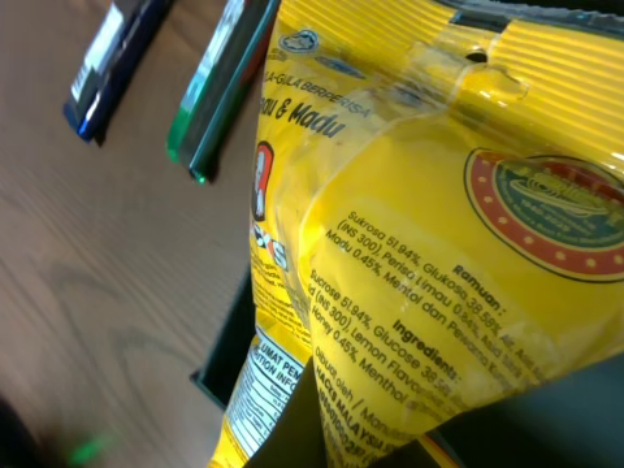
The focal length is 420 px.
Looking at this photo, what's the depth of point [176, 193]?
About 11 in
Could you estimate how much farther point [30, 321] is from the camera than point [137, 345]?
About 3 in
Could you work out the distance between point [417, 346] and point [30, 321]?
About 17 in
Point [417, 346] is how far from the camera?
About 3 in
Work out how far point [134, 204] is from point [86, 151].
About 3 in
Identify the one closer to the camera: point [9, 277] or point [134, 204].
Point [134, 204]
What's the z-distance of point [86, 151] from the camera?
About 13 in
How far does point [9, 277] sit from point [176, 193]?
About 9 in
